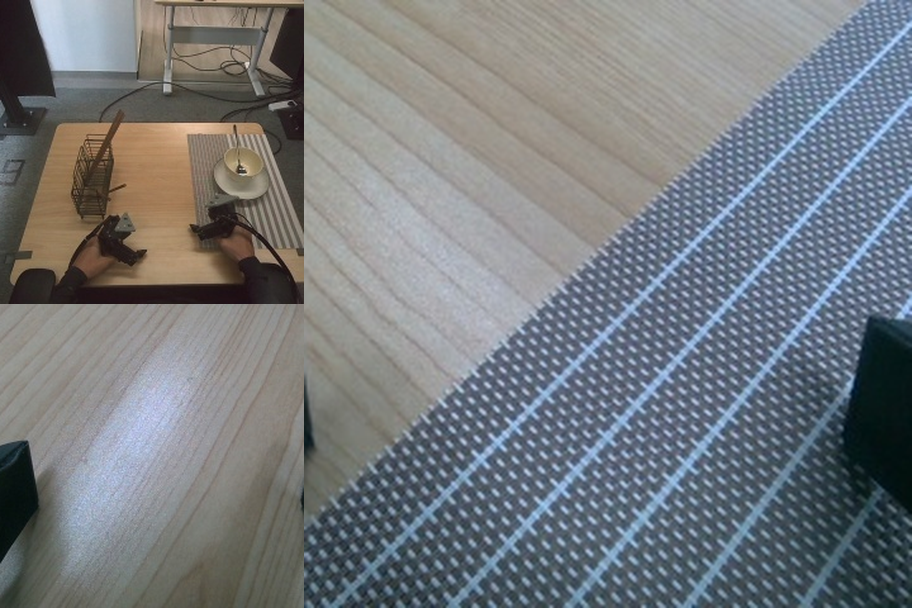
Input: Figure out whether the point at [819, 279] or the point at [424, 411] is nearer the camera.
Output: The point at [424, 411].
Input: Given the point at [418, 583] and the point at [776, 328], return the one farther from the camera.
Output: The point at [776, 328].
Input: What distance is the placemat located at [753, 381] from the camera at? [millimetres]
Output: 103mm.
Input: What's the depth of the point at [317, 396] in this frame? [millimetres]
Output: 91mm.
Input: The point at [887, 221] is how far from the camera? [millimetres]
Output: 124mm.
